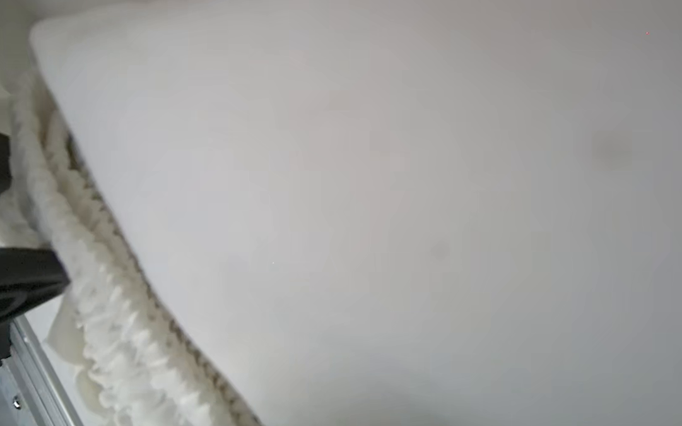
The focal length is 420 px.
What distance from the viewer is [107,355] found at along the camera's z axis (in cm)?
9.4

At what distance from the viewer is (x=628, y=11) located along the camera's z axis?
0.173 feet

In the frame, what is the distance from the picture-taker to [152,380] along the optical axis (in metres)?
0.088

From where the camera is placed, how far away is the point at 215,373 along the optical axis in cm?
8.7

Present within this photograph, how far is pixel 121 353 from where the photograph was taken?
0.093m

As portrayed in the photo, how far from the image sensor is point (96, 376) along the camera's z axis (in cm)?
10.3
